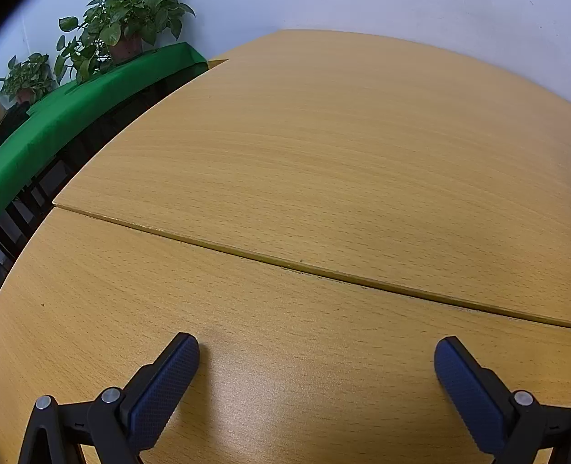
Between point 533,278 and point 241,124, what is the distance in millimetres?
266

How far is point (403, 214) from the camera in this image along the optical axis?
6.30 inches

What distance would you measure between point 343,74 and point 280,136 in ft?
0.629

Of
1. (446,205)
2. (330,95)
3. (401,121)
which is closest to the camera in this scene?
(446,205)

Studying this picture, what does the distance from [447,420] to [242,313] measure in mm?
107

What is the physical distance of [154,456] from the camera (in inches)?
3.29

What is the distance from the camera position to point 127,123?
74.5cm

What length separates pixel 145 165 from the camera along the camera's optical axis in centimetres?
22.2

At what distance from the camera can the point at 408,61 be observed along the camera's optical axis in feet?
1.344

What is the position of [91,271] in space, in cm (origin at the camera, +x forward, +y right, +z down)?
(15.3, -13.1, 2.3)

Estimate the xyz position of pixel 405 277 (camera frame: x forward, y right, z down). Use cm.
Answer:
(13.4, 6.2, 2.3)

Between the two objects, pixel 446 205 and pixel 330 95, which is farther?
pixel 330 95

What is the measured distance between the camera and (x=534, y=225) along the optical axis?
0.477 feet

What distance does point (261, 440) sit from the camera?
9.0 cm

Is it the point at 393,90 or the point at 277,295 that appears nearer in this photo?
the point at 277,295

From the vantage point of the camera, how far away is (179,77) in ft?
2.804

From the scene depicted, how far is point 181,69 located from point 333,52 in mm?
657

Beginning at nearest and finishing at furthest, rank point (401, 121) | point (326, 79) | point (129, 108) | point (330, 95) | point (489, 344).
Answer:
point (489, 344)
point (401, 121)
point (330, 95)
point (326, 79)
point (129, 108)

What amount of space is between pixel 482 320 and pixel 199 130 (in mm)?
271

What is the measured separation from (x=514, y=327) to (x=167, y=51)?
41.80 inches

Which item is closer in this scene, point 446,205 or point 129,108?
point 446,205

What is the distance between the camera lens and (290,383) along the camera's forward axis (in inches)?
4.15

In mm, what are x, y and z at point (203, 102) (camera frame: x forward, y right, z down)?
(299, -100, -154)
